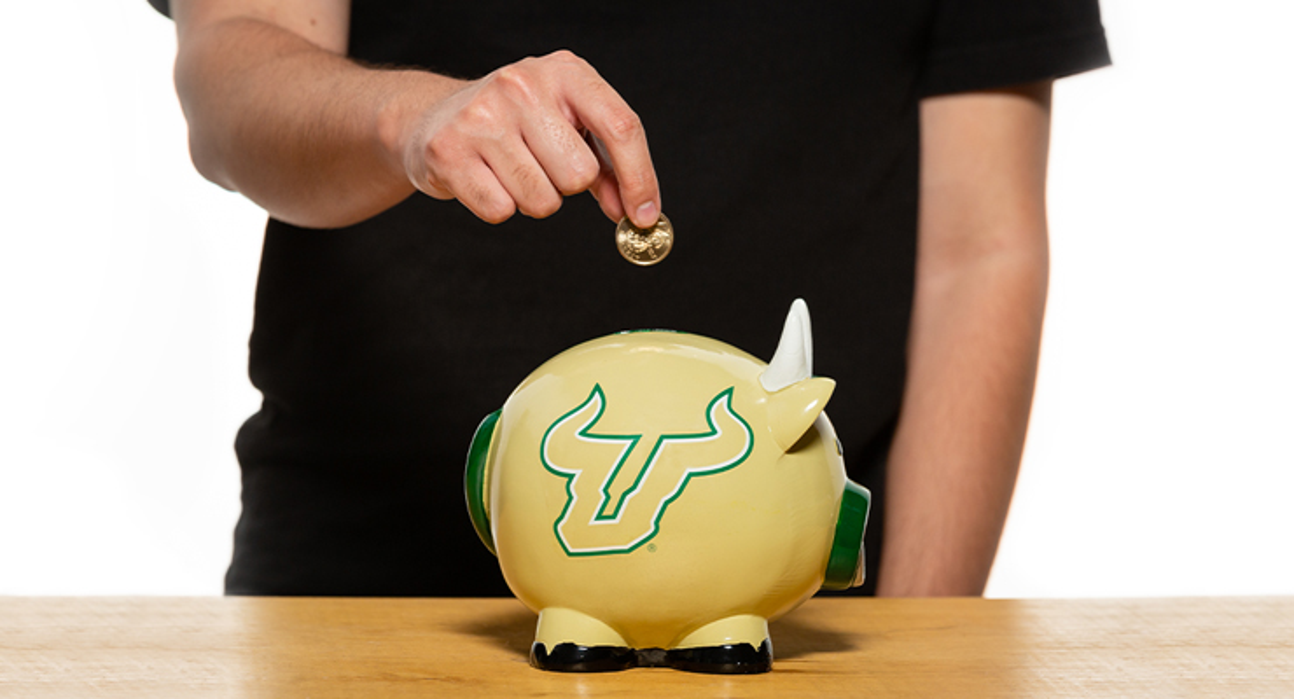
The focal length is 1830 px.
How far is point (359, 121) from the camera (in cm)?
90.1
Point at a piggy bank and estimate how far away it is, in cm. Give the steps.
Location: (668, 500)
Opposite edges: (476, 528), (864, 490)
Apparent size = sqrt((864 - 476)^2 + (528 - 490)^2) = 390 px
Real size: about 17.0 cm
Distance = focal length * real size / apparent size = 1830 * 17.0 / 390 = 79.8 cm
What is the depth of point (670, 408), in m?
0.793
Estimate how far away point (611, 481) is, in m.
0.785
